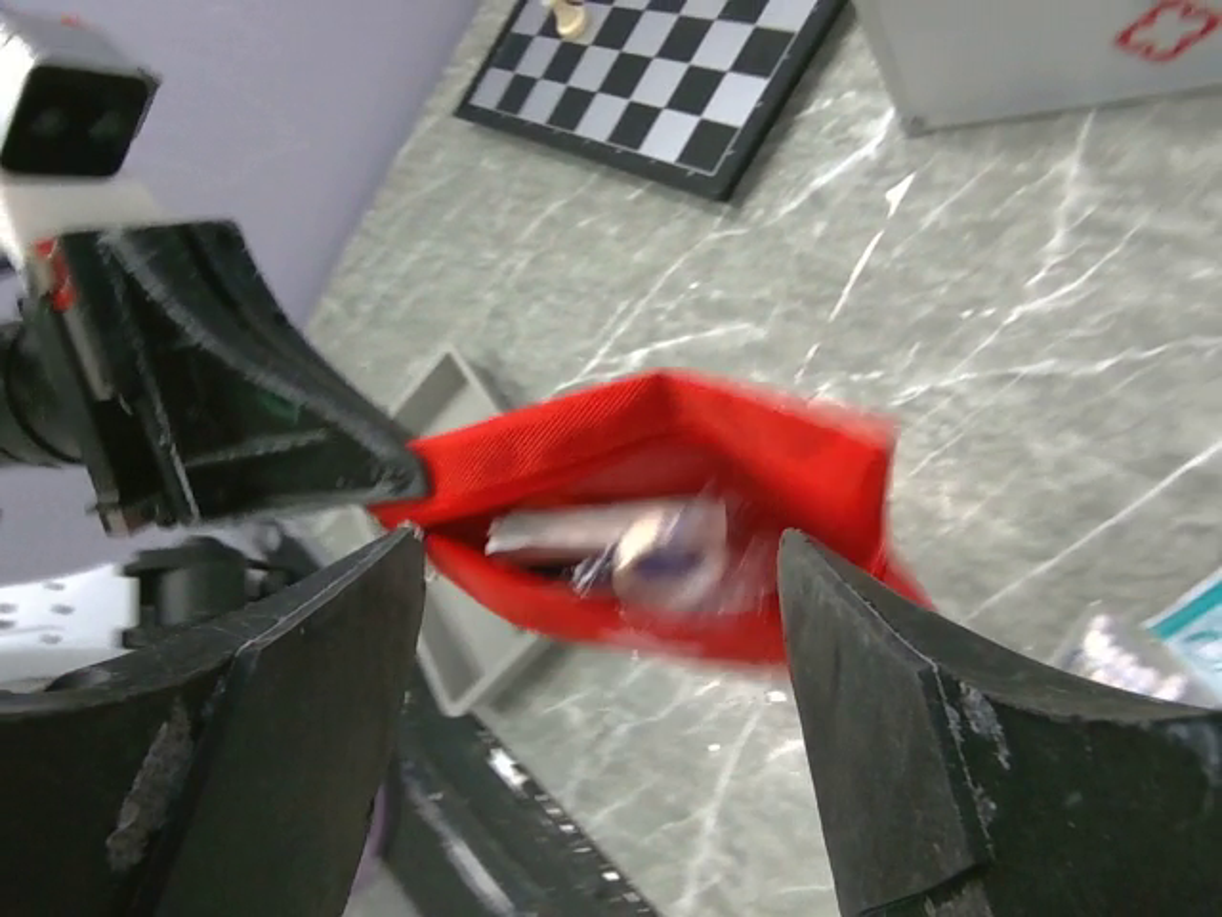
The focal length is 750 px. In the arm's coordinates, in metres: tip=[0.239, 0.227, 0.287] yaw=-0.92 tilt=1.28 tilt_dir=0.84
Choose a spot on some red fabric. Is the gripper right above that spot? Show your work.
Red fabric: at (655, 434)
Spot straight below the gripper: (758, 602)
Error right in the picture ≈ -0.020 m
Error up in the picture ≈ 0.048 m
Picture right, in the arm's axes = (cos(yaw), sin(yaw)) = (cos(-0.92), sin(-0.92)) = (0.606, -0.796)
Picture up, in the arm's axes = (-sin(yaw), cos(yaw)) = (0.796, 0.606)
Move = error right × picture right + error up × picture up = -0.020 × (0.606, -0.796) + 0.048 × (0.796, 0.606) = (0.026, 0.045) m
Target = tip + move = (0.239, 0.227) + (0.026, 0.045) = (0.265, 0.272) m
Length of the move = √(0.026² + 0.045²) = 0.052 m
Lined up (within 0.02 m)? 0.052 ≥ 0.02, so no
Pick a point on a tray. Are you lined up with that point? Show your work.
Tray: at (472, 654)
Spot straight below the gripper: (758, 602)
Error right in the picture ≈ -0.292 m
Error up in the picture ≈ 0.015 m, after correcting for the viewing angle (in raw pixels, the point is below the landing spot)
Picture right, in the arm's axes = (cos(yaw), sin(yaw)) = (cos(-0.92), sin(-0.92)) = (0.606, -0.796)
Picture up, in the arm's axes = (-sin(yaw), cos(yaw)) = (0.796, 0.606)
Move = error right × picture right + error up × picture up = -0.292 × (0.606, -0.796) + 0.015 × (0.796, 0.606) = (-0.165, 0.242) m
Target = tip + move = (0.239, 0.227) + (-0.165, 0.242) = (0.074, 0.469) m
Length of the move = √((-0.165)² + 0.242²) = 0.293 m
Lined up (within 0.02 m)? 0.293 ≥ 0.02, so no
